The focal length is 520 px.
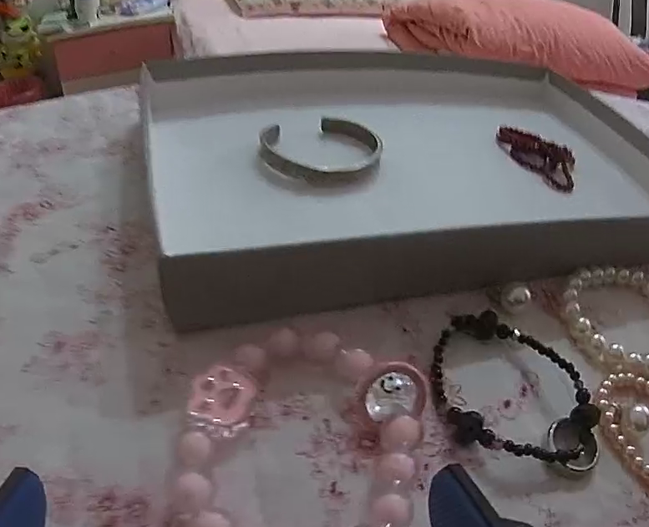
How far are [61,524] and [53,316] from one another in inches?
3.40

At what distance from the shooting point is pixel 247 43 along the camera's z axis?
55.53 inches

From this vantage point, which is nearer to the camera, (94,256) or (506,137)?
(94,256)

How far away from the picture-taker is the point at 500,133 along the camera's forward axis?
12.75 inches

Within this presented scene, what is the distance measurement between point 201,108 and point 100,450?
0.787 feet

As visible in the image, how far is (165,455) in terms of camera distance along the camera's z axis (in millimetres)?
140

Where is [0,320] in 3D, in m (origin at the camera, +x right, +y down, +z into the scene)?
(-0.127, 0.019, 0.173)

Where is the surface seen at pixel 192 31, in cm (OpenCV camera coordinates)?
(-39.5, -76.9, 151.5)

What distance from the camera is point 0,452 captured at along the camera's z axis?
0.130m

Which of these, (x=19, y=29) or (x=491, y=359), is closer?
(x=491, y=359)

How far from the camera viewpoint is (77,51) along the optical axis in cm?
162.7

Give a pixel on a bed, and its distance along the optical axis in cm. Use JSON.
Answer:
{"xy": [282, 34], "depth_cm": 148.0}

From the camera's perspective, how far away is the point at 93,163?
0.267m

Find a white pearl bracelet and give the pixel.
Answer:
(621, 319)

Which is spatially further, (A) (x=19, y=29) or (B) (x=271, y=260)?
(A) (x=19, y=29)

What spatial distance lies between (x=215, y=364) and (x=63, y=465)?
0.061 meters

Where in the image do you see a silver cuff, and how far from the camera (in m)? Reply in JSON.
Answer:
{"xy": [318, 152], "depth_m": 0.282}

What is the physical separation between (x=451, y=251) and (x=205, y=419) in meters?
0.106

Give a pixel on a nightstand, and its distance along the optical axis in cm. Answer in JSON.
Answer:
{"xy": [112, 43], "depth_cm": 165.5}

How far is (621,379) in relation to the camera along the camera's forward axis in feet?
0.579

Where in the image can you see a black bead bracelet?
[513,402]

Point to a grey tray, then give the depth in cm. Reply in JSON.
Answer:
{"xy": [442, 273], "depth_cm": 19.4}

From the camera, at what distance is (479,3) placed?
1.229m
